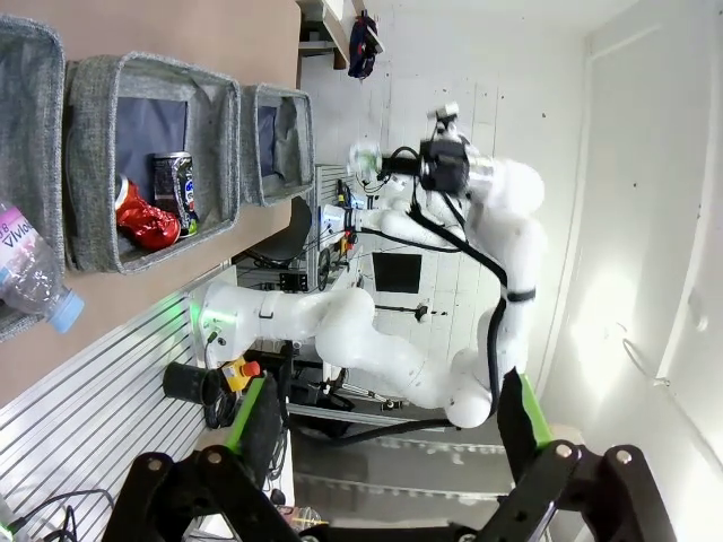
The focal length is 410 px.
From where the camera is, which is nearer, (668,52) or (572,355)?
(668,52)

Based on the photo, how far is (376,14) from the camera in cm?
310.2

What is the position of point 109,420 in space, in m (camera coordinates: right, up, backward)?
(-0.451, -0.252, -0.591)

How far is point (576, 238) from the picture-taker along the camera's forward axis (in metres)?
3.498

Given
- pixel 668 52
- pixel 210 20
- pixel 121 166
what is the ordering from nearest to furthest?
1. pixel 121 166
2. pixel 210 20
3. pixel 668 52

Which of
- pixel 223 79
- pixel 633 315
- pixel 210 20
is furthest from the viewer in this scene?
pixel 633 315

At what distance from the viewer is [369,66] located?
248.0cm

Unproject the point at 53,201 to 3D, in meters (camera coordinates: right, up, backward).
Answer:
(-0.239, 0.058, -0.246)

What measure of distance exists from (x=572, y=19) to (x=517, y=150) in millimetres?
1344

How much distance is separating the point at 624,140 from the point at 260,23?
289.0 cm

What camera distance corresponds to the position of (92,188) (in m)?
0.316

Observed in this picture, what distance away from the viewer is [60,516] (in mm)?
426

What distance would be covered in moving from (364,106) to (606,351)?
287.1 cm

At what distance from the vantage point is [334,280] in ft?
7.828

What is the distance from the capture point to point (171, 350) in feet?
2.664

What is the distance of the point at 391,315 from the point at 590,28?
10.862 feet

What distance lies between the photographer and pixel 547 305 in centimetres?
376.7

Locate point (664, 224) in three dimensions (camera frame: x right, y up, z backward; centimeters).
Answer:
(186.8, 33.2, -206.0)

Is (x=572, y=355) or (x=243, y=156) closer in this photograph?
(x=243, y=156)

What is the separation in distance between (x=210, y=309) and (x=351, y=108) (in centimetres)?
294.8

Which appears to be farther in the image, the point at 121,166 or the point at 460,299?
the point at 460,299

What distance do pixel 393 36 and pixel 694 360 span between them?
10.972 ft

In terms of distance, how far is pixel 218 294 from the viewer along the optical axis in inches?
36.76
